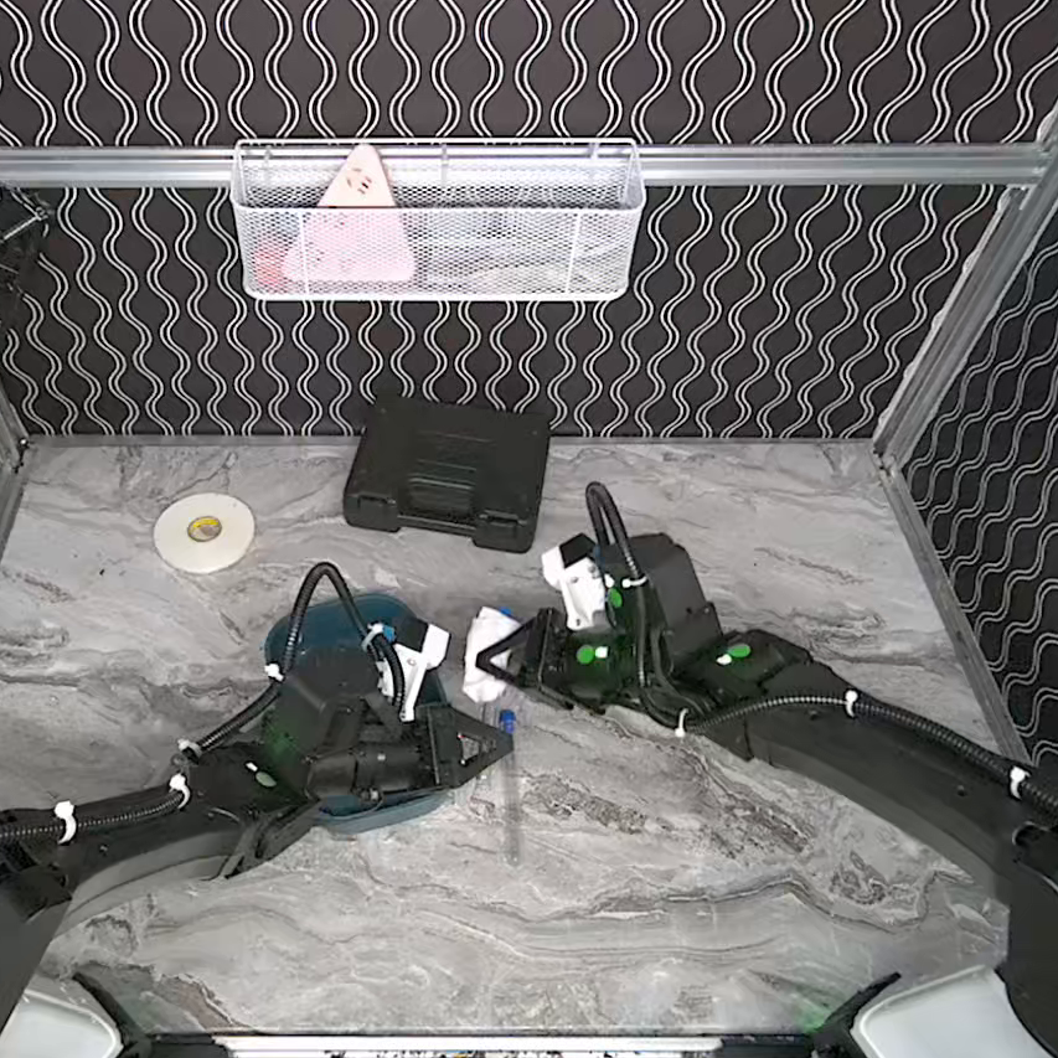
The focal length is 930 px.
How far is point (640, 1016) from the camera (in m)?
0.801
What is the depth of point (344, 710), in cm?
66.1
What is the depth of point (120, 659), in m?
1.023
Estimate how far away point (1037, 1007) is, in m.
0.468
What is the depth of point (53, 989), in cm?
60.8
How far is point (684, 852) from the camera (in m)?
0.891
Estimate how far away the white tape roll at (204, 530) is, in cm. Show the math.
Edges: (163, 510), (246, 551)
Actual size ~ 12.0 cm
Size in the image = sqrt((246 - 163)**2 + (551 - 510)**2) = 93 px
Depth = focal length * actual size / size in the image = 930 * 12.0 / 93 = 120.0 cm
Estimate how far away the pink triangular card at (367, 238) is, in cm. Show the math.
Edges: (319, 207), (415, 268)
Actual size ~ 11.7 cm
Size in the image = sqrt((415 - 319)**2 + (268 - 207)**2) = 114 px
Depth = focal length * actual size / size in the image = 930 * 11.7 / 114 = 95.4 cm
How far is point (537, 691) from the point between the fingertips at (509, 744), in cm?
8.5
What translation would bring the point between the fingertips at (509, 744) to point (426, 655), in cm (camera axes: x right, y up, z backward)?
-7.3, 8.1, 2.4
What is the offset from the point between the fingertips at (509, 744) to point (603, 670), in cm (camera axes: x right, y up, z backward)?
6.4, 7.6, 8.2
